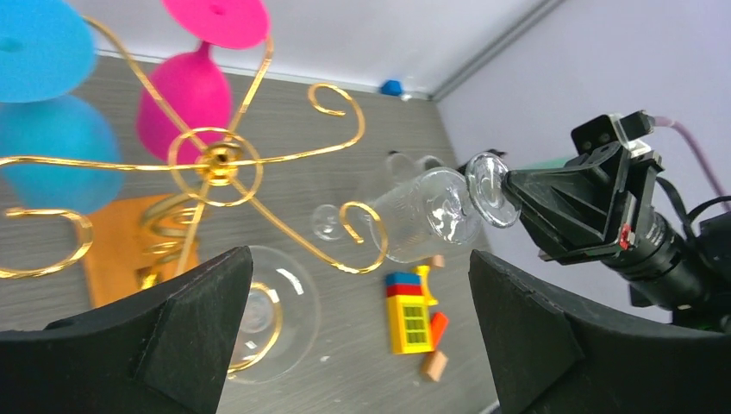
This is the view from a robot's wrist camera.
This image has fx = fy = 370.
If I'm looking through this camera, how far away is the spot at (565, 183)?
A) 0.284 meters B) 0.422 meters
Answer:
A)
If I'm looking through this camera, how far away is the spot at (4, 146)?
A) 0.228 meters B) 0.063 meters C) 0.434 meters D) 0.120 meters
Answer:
A)
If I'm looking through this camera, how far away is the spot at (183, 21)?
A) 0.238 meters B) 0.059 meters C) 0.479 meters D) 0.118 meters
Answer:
A)
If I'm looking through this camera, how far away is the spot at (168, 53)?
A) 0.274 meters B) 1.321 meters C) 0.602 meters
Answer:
C)
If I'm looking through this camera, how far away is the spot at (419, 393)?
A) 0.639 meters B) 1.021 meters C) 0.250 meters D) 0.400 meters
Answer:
A)
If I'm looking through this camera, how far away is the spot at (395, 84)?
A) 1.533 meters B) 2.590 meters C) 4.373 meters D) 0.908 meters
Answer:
D)
